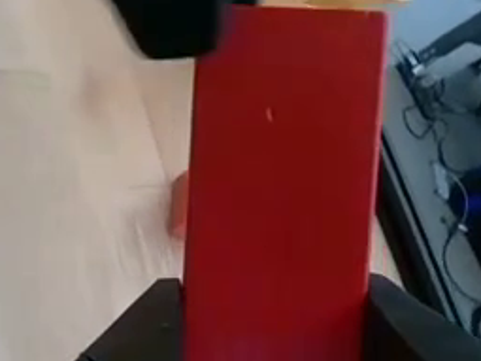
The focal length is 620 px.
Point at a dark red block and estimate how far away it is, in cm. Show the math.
Location: (281, 176)
Endpoints: (191, 189), (374, 200)
Apparent size = √((374 - 191)² + (200 - 189)²) = 183 px
Actual size ≈ 2.9 cm
Depth = focal length · actual size / apparent size = 620 · 2.9 / 183 = 9.8 cm
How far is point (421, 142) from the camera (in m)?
2.37
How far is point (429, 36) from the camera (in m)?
2.68
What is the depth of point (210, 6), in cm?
7.9
